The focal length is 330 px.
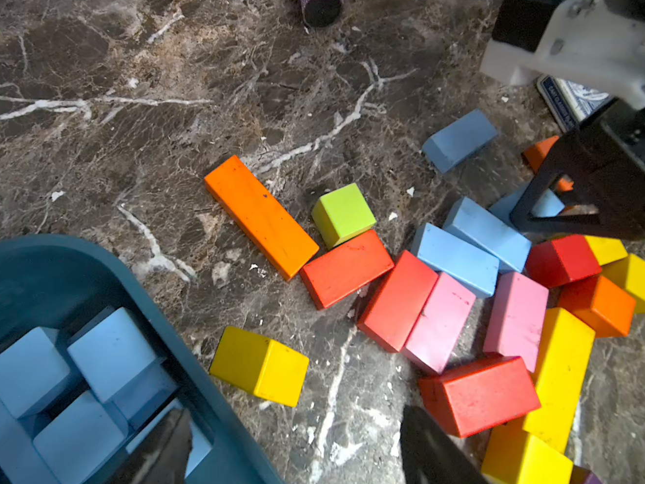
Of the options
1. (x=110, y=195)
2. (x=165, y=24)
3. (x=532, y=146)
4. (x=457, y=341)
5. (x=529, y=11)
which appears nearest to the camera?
(x=529, y=11)

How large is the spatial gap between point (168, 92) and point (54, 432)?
0.733ft

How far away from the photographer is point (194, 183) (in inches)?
9.17

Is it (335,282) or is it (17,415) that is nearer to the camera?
(17,415)

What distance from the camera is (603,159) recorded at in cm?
18.0

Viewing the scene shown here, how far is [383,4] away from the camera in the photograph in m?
0.338

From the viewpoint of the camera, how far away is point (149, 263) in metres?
0.209

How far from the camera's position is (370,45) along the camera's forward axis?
317 mm

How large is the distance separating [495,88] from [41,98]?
397mm

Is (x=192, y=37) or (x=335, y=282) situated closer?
(x=335, y=282)

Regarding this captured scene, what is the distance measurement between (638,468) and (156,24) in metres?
0.481

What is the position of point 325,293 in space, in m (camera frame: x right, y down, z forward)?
(0.001, 0.031, 0.218)

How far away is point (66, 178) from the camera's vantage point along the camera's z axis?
211mm

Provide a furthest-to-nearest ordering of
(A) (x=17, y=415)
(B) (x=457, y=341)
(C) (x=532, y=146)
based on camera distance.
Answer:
(C) (x=532, y=146) > (B) (x=457, y=341) > (A) (x=17, y=415)

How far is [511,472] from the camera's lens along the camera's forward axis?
0.205 m

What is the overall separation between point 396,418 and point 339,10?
312 millimetres

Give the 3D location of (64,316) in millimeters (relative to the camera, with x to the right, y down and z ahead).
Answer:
(-157, 42, 185)

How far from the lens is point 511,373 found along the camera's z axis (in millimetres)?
218

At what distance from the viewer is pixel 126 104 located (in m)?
0.238

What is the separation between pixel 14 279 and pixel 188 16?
0.243m

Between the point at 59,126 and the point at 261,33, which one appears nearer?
the point at 59,126

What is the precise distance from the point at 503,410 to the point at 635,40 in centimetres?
19.5

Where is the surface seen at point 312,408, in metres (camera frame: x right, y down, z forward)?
(-0.008, 0.098, 0.209)
